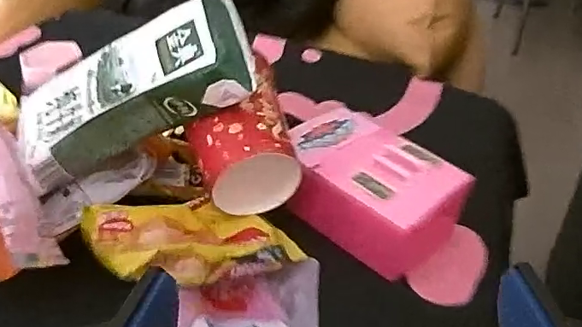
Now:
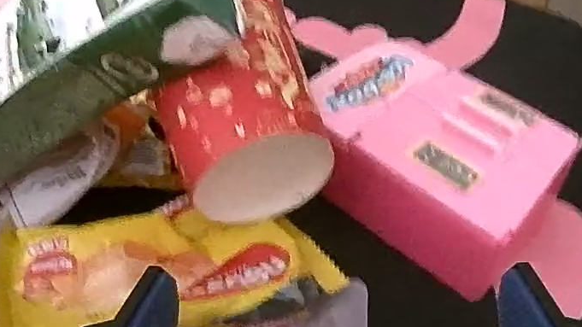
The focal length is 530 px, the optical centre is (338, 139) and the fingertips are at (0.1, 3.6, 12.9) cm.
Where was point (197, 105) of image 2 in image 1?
[220, 132]
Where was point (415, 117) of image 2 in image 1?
[356, 156]
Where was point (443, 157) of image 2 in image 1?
[372, 181]
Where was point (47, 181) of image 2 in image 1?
[107, 178]
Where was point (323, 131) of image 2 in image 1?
[296, 159]
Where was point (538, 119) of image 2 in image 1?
[442, 163]
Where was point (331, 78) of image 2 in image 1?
[301, 130]
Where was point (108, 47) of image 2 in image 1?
[170, 92]
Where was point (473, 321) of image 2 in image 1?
[390, 292]
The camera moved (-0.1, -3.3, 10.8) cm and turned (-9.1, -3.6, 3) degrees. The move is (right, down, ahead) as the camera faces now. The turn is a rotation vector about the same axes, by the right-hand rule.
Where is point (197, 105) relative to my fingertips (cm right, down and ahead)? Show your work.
Same point in image 1: (220, 132)
Lens distortion: small
Corrected for the turn = (220, 132) rotated by (9.1, 3.6, -3) degrees = (251, 53)
Parallax in x = 251 - 197 = 54 px
Pixels from centre = 251 - 338 = -87 px
Depth = (focal length * move right - pixels from centre * move ahead) / parallax = (530 * (-0.1) - (-87) * 10.8) / 54 = (-53 - (-939.6)) / 54 = 886.6 / 54 = 16.4 cm
Right of the camera = (x - centre x) * depth / focal length = (197 - 338) * 16.4 / 530 = -4.4 cm
Down from the camera = (y - centre y) * depth / focal length = (105 - 139) * 16.4 / 530 = -1.1 cm
Offset = (right, down, depth) - fingertips = (-4.4, -1.1, 16.4) - (0.1, 3.6, 12.9) = (-4.5, -4.7, 3.5) cm
If I closed now, would that point be between the fingertips? no
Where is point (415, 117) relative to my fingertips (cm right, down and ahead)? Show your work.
Same point in image 1: (356, 156)
Lens distortion: small
Corrected for the turn = (356, 156) rotated by (9.1, 3.6, -3) degrees = (388, 69)
Parallax in y = 69 - 117 = -48 px
Pixels from centre = 69 - 139 = -70 px
Depth = (focal length * move down - pixels from centre * move ahead) / parallax = (530 * (-3.3) - (-70) * 10.8) / (-48) = (-1749 - (-756)) / (-48) = -993 / (-48) = 20.7 cm
Right of the camera = (x - centre x) * depth / focal length = (415 - 338) * 20.7 / 530 = 3.0 cm
Down from the camera = (y - centre y) * depth / focal length = (117 - 139) * 20.7 / 530 = -0.9 cm
Offset = (right, down, depth) - fingertips = (3.0, -0.9, 20.7) - (0.1, 3.6, 12.9) = (2.9, -4.5, 7.8) cm
If I closed now, would that point be between the fingertips? no
